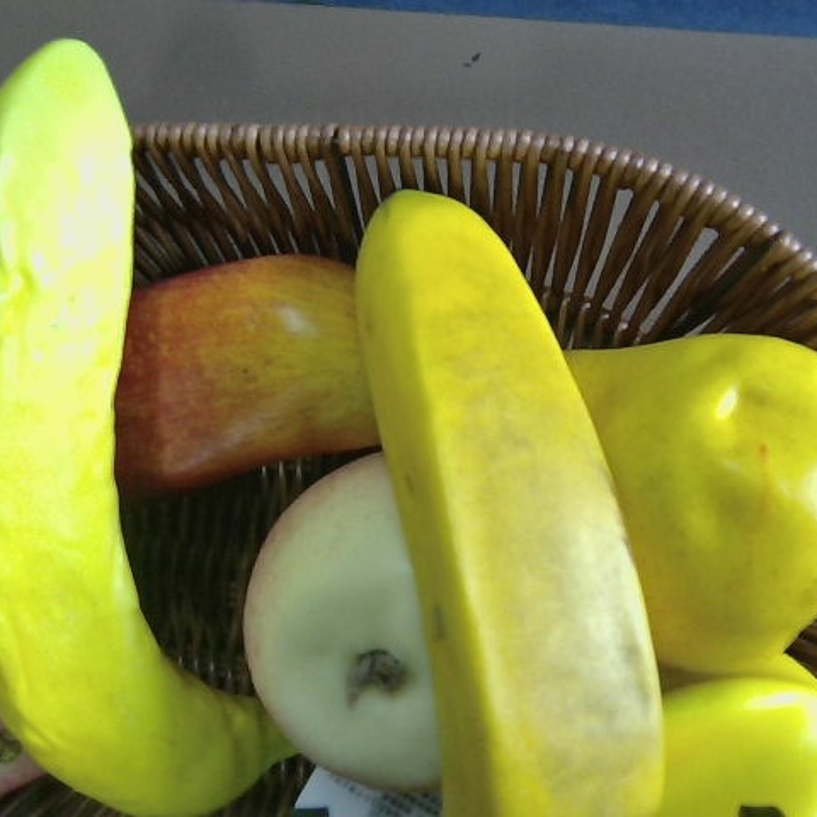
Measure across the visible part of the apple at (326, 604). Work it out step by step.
True span: about 6.6 cm
Endpoints: (305, 491), (361, 781)
Span in the image = sqrt((361 - 305)^2 + (781 - 491)^2) = 295 px
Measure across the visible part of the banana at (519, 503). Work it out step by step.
True span: about 4.1 cm
Endpoints: (403, 524), (611, 487)
Span in the image = sqrt((611 - 403)^2 + (524 - 487)^2) = 211 px
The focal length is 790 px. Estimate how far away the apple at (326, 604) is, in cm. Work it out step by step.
Depth = focal length * true span / span in the image = 790 * 6.6 / 295 = 17.7 cm
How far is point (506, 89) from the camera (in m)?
0.229
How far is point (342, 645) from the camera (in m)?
0.168
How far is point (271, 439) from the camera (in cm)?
19.3
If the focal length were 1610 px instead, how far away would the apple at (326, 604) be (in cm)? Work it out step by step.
Depth = focal length * true span / span in the image = 1610 * 6.6 / 295 = 36.0 cm
